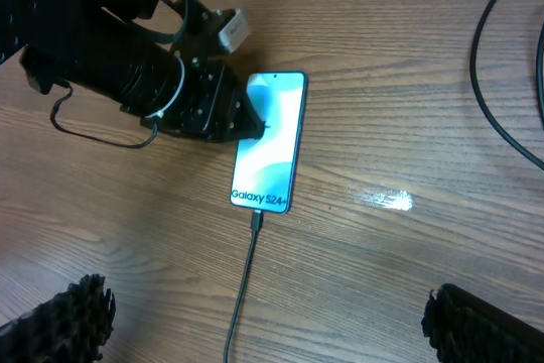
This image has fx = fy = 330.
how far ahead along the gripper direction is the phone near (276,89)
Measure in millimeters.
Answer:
309 mm in the pointing direction.
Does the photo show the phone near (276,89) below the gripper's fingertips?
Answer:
No.
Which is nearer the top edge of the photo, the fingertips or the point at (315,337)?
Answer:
The fingertips are nearer the top of the photo than the point at (315,337).
